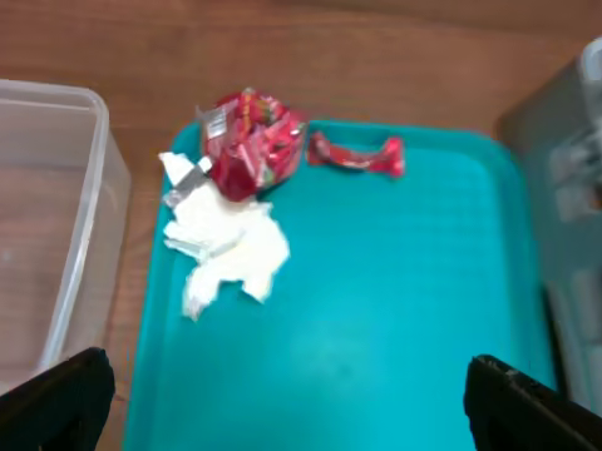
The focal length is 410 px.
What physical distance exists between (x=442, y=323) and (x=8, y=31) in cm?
48.0

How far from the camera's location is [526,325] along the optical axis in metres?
0.33

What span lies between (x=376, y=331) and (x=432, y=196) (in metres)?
0.13

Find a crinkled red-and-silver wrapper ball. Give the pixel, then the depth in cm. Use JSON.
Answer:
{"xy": [252, 142], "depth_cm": 30.5}

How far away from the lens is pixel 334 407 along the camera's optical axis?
29.9 cm

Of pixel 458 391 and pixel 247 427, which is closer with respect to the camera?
pixel 247 427

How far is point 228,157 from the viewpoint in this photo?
29.8 cm

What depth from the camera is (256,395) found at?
297 millimetres

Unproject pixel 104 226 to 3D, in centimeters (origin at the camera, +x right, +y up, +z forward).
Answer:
(-12.9, 0.0, 26.3)

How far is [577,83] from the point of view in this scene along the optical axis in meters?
0.31

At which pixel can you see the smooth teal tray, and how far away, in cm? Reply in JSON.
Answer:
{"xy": [391, 312], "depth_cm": 32.6}

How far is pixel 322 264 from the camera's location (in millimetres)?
333

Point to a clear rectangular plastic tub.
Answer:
(94, 214)

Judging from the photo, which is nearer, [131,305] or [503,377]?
[503,377]

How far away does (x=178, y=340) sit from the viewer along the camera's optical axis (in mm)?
304

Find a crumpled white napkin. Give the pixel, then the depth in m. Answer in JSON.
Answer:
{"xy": [223, 251], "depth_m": 0.298}

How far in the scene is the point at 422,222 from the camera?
353 mm

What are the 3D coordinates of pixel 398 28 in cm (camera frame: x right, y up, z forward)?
(10.1, 20.6, 42.6)

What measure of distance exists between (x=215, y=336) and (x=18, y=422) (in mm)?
252

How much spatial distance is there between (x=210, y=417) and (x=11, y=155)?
0.26 metres
